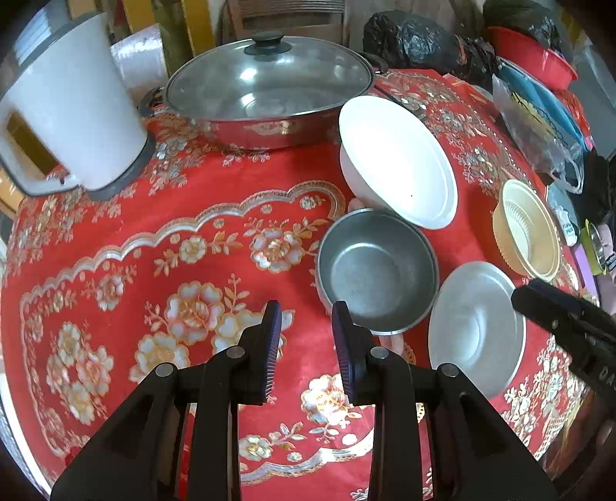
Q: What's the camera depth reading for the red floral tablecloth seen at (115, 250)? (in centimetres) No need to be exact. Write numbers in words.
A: Twenty-one centimetres
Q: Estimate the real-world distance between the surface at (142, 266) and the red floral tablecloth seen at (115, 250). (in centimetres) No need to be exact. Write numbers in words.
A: Five centimetres
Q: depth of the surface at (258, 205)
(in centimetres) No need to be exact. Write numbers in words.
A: Twenty-four centimetres
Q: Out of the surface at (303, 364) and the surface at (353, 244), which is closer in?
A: The surface at (303, 364)
